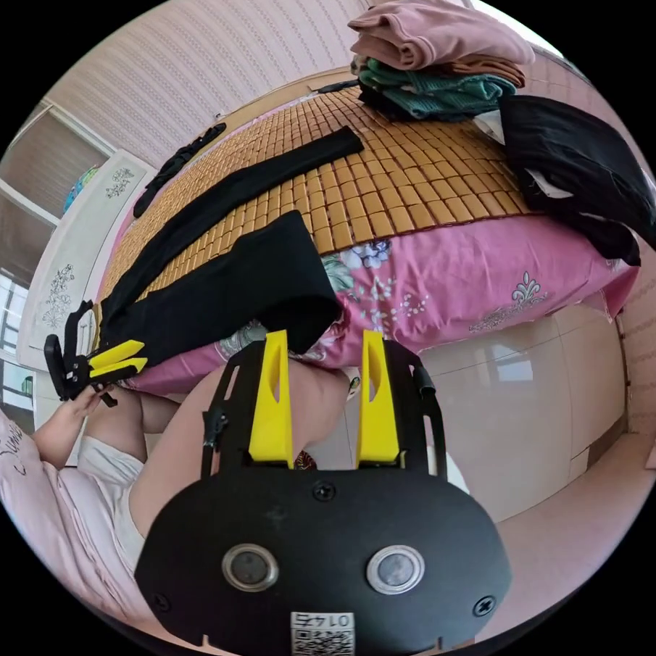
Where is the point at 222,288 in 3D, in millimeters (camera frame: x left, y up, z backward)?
(131, 49, -229)

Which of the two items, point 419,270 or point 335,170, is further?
point 335,170

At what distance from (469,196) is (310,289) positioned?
0.196m

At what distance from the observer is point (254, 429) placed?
0.064 metres

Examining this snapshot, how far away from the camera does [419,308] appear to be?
17.1 cm

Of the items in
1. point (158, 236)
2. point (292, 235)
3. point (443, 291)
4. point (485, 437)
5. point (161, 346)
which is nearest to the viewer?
point (443, 291)

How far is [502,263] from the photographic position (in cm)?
14.1

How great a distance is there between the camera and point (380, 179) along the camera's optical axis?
200 mm

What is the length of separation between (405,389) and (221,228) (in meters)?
0.338

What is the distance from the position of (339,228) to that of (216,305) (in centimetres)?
17.1

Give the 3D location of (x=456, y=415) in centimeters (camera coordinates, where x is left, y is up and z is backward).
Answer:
(-35.5, -23.8, -46.3)

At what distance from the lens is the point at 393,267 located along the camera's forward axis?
17.1cm

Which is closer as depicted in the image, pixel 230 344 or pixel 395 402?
pixel 395 402

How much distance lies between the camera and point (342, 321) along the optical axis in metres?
0.188

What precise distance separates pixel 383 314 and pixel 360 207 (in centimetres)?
12.0

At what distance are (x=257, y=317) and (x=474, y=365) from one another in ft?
1.864

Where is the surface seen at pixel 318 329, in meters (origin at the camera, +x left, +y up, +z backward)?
(0.009, -0.001, -0.189)

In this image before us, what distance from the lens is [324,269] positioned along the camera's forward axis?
18.5 cm

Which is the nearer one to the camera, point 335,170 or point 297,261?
point 297,261

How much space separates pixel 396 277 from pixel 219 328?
0.671ft

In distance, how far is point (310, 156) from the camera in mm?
244

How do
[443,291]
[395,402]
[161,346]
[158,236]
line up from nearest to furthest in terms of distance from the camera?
[395,402] < [443,291] < [161,346] < [158,236]

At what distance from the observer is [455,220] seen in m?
0.158
